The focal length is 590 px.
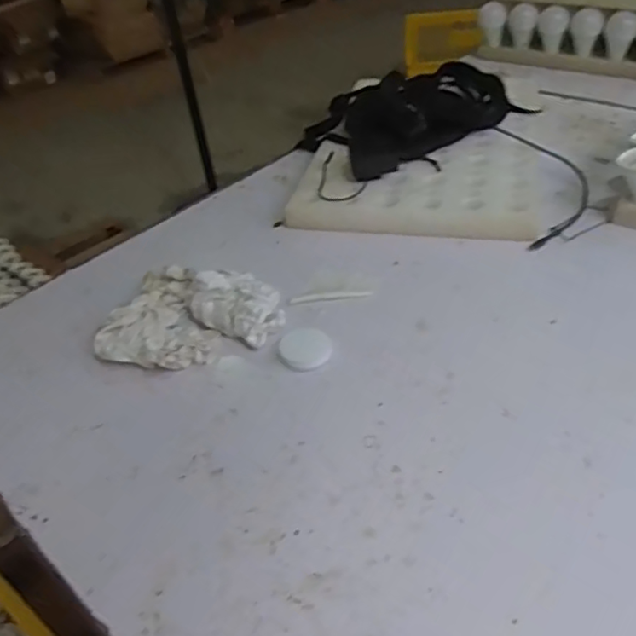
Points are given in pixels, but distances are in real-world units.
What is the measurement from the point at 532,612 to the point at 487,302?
1.253 ft

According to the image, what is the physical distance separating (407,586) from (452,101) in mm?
926

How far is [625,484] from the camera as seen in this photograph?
1.735 feet

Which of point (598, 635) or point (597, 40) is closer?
point (598, 635)

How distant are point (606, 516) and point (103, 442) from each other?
0.492 metres

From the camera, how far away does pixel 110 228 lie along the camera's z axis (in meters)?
2.457

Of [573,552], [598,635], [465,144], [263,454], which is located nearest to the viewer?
[598,635]

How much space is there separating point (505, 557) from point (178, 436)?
339 millimetres

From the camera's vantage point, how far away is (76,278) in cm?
88.2

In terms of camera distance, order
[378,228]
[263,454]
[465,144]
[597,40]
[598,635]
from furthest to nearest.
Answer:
1. [597,40]
2. [465,144]
3. [378,228]
4. [263,454]
5. [598,635]

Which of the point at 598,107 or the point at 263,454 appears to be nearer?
the point at 263,454

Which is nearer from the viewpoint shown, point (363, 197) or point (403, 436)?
point (403, 436)

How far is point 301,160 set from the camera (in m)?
1.117

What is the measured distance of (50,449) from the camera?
24.72 inches

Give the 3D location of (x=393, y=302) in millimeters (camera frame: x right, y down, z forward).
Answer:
(97, -20, 760)

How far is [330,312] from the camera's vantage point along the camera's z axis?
2.477 feet

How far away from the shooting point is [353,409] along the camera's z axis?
0.630 meters

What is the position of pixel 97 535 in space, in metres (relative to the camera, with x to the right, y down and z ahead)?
(-0.204, 0.201, 0.549)

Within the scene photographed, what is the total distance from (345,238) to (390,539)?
0.487 m

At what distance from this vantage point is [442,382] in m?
0.647

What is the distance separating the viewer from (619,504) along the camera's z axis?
51.5cm

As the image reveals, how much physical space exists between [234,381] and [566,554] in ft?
1.228

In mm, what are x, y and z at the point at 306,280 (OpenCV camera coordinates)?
(-16, -51, 810)
